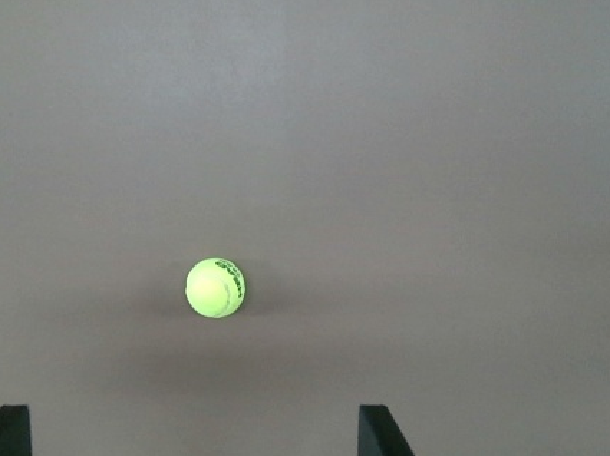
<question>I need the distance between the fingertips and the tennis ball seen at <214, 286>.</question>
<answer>17.2 inches</answer>
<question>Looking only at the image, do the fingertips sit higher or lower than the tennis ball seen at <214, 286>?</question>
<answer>lower</answer>
